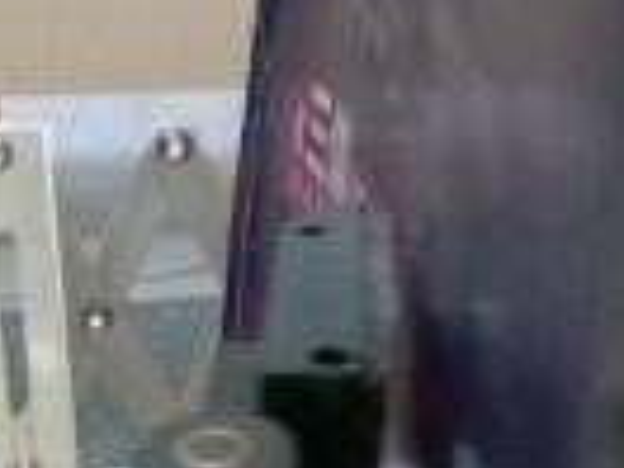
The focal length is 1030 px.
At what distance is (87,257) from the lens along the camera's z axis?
0.29m

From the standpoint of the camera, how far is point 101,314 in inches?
12.20

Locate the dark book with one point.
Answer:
(588, 234)

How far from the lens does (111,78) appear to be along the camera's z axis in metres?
1.53

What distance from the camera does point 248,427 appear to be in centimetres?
7.9
